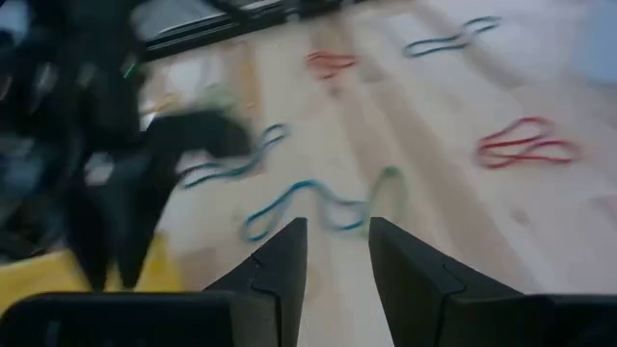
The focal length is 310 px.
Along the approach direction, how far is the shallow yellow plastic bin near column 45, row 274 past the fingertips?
9.4 cm
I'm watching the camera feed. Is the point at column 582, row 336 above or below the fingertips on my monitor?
below
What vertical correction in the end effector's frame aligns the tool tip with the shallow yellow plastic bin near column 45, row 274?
down: 9.4 cm
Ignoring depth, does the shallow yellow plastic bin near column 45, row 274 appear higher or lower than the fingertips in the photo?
lower
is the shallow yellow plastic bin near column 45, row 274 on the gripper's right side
no
